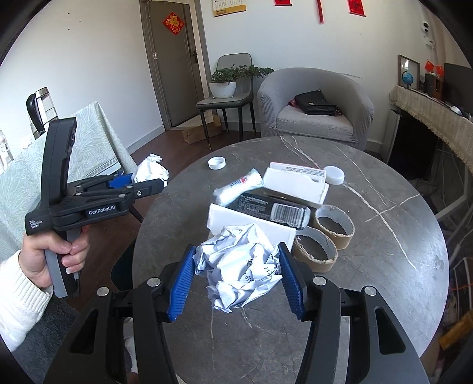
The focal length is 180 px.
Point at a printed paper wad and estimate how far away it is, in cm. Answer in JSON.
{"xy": [239, 266], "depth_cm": 9.4}
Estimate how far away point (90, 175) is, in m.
0.51
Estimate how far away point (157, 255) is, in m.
0.20
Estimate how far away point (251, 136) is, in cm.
167.6
